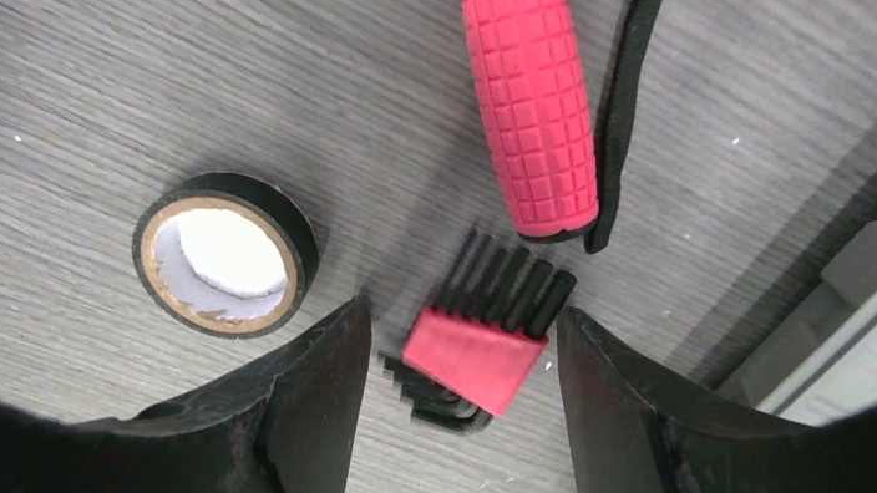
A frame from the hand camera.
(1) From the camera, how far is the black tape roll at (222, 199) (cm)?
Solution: roughly 12.3 cm
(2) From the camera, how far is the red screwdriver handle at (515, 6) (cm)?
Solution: roughly 9.7 cm
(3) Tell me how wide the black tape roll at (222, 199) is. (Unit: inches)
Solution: roughly 1.6 in
